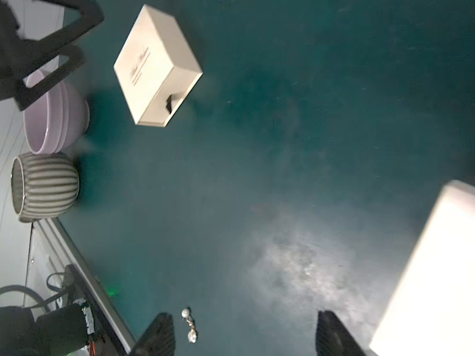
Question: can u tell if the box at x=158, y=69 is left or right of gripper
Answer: left

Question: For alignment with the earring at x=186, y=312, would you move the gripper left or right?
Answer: left

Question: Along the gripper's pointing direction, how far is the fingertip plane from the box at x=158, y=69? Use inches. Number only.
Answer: 8.9

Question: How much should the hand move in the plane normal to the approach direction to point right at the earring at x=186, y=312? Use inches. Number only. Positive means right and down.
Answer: (-2.0, 6.8)

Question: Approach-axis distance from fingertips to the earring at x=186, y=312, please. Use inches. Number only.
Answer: 5.7

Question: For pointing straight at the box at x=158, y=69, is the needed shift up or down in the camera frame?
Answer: up

